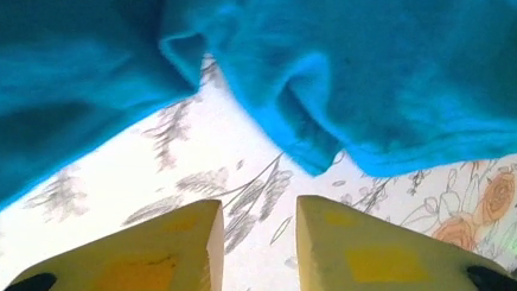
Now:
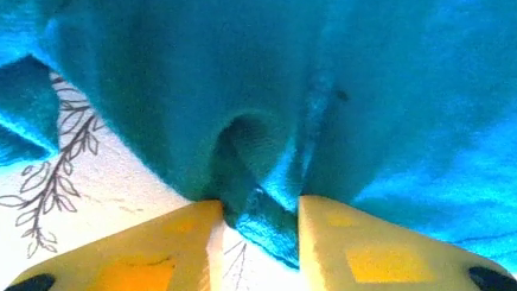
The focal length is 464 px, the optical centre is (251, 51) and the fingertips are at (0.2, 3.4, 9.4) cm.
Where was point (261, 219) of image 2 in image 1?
[305, 140]
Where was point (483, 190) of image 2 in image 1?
[411, 114]
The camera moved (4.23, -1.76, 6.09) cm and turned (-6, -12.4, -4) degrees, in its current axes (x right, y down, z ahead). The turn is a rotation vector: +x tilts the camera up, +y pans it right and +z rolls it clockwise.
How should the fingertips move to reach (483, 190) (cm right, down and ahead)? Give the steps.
Same point in image 1: (411, 114)
Lens distortion: small
With the camera's turn undone = (411, 114) rotated by (6, 12.4, 4) degrees = (528, 85)
Shift in y = 85 - 190 = -105 px
Pixels from centre = 85 - 51 = 34 px
Depth = (focal length * move down - pixels from centre * move ahead) / shift = (464 * (-1.76) - 34 * 6.09) / (-105) = (-816.64 - 207.06) / (-105) = -1023.7 / (-105) = 9.7 cm
Right of the camera = (x - centre x) * depth / focal length = (483 - 251) * 9.7 / 464 = 4.8 cm
Down from the camera = (y - centre y) * depth / focal length = (190 - 51) * 9.7 / 464 = 2.9 cm
From the fingertips = (right, down, depth) - fingertips = (4.8, 2.9, 9.7) - (0.2, 3.4, 9.4) = (4.6, -0.5, 0.3) cm
Between the fingers? maybe
